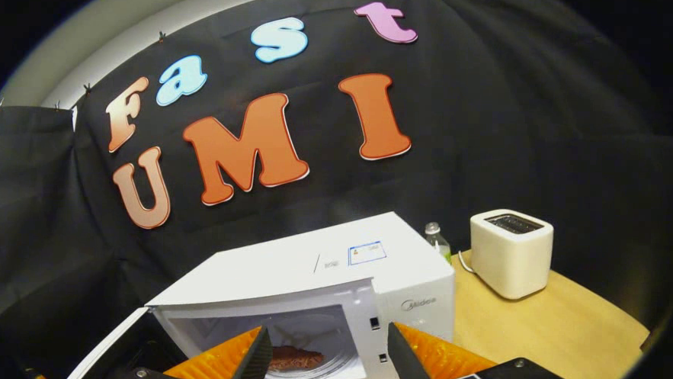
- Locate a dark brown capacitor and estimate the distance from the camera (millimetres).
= not in view
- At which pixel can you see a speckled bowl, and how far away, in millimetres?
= not visible
